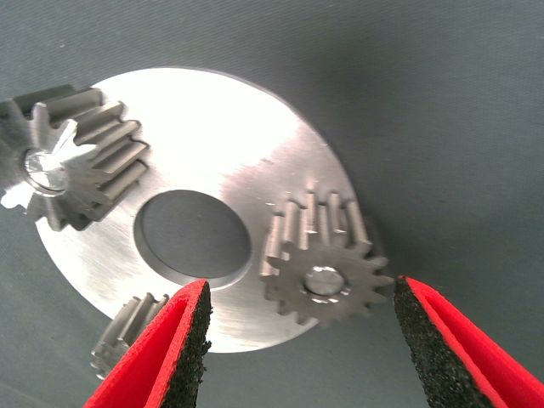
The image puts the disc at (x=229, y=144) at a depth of 4.6 inches.
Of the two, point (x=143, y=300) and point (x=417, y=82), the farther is point (x=143, y=300).
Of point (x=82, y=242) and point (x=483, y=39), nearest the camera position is point (x=483, y=39).
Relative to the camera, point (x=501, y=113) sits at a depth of 4.3 inches.
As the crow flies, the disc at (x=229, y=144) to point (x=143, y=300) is 3.3 inches.
